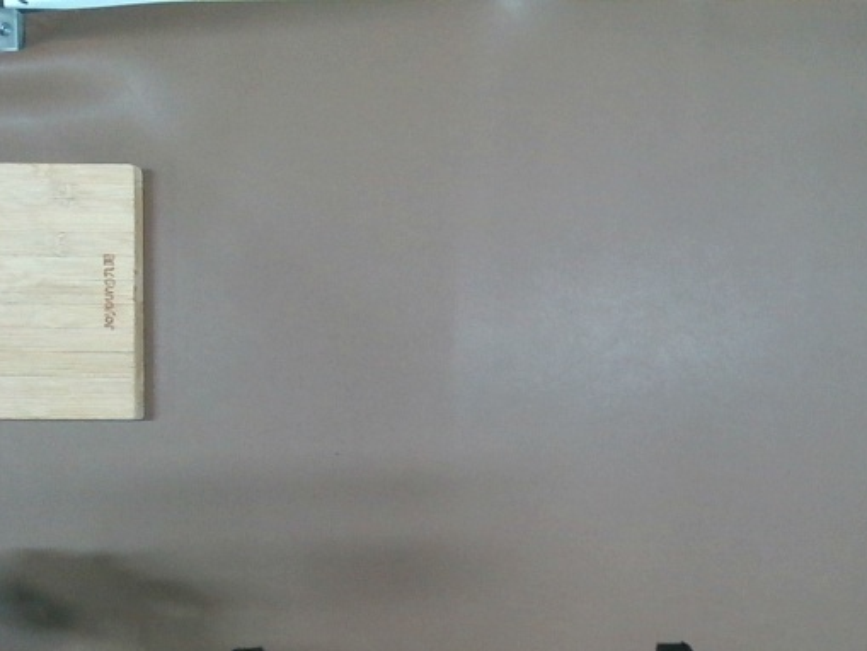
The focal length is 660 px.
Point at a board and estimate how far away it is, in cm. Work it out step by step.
Position in the image: (51, 305)
Endpoints: (51, 164), (51, 418)
Size in the image = 418 − 164 = 254 px
Actual size ≈ 23.6 cm
Distance = focal length × actual size ÷ size in the image = 660 × 23.6 ÷ 254 = 61.3 cm
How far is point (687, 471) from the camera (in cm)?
62.9
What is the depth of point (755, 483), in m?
0.629
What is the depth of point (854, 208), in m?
0.621
